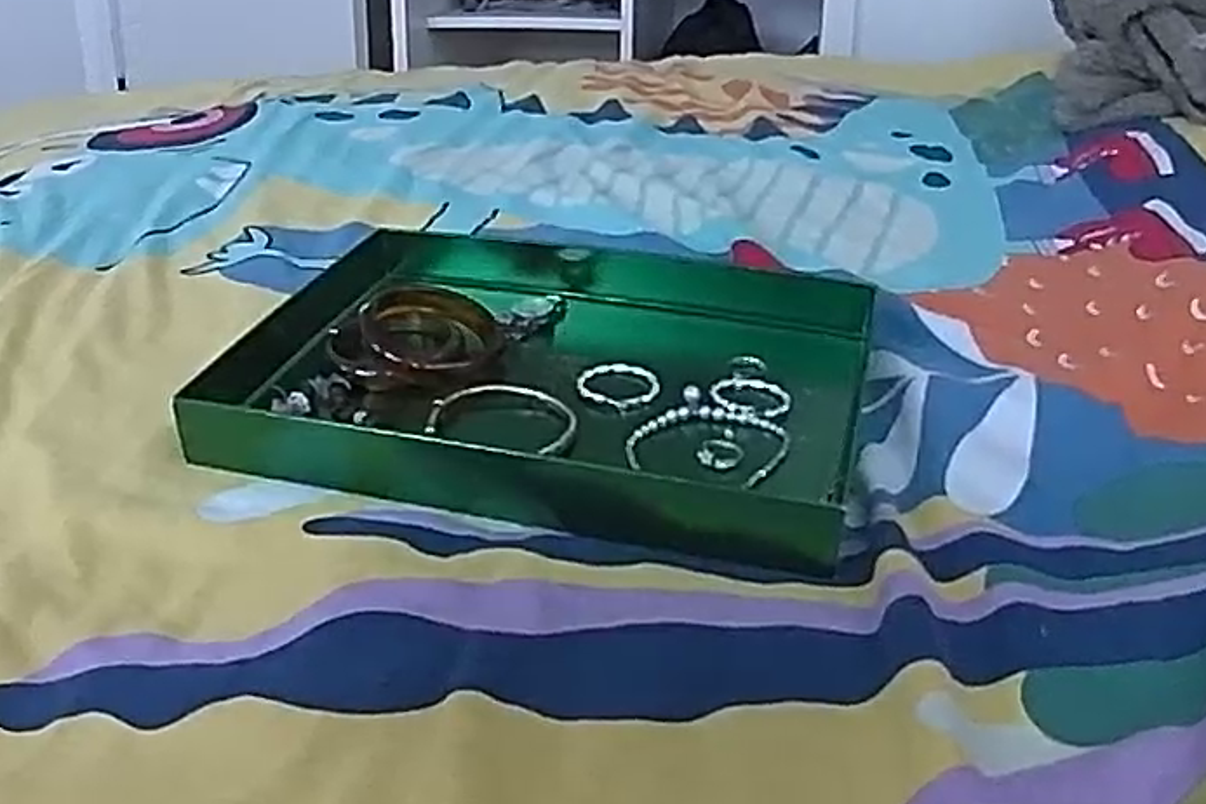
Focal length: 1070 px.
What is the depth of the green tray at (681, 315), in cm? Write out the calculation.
True size ≈ 30.6 cm
Edge pixels: (251, 332), (856, 433)
Size in the image = √((856 - 251)² + (433 - 332)²) = 613 px
Distance from the camera = focal length × true size / size in the image = 1070 × 30.6 / 613 = 53.4 cm
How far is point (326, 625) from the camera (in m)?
0.375
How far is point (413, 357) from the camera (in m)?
0.523
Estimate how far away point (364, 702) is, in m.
0.346
